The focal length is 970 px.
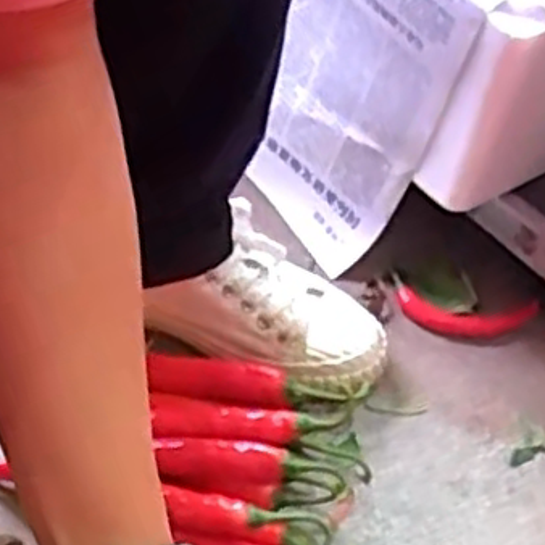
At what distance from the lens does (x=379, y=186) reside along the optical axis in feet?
2.121

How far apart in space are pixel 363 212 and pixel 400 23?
133 mm

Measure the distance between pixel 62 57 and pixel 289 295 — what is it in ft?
0.971

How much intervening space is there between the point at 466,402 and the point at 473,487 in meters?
0.065

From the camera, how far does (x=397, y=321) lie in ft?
2.134

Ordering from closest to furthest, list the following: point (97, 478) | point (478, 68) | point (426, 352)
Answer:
point (97, 478) < point (478, 68) < point (426, 352)

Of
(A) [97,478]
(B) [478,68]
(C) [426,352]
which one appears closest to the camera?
(A) [97,478]

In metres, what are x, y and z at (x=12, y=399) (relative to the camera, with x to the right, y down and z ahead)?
(-0.097, 0.047, 0.355)

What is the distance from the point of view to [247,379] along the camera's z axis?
21.81 inches

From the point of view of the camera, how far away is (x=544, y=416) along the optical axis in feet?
2.002

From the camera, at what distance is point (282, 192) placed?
704mm

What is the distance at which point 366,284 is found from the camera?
0.664 meters

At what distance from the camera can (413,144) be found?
61.6 cm

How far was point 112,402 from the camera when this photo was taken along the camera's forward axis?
0.358 metres

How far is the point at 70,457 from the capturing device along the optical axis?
0.352 meters

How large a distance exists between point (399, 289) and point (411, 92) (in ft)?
0.443

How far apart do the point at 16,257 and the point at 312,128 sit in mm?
365

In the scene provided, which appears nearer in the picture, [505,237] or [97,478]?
[97,478]

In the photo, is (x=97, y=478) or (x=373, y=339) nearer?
(x=97, y=478)

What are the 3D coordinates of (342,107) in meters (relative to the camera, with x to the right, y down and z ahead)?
(0.046, -0.108, 0.646)

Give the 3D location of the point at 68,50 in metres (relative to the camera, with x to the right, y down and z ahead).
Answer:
(-0.067, -0.073, 0.324)

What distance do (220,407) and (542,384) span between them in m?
0.220

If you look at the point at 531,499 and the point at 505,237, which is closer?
the point at 531,499
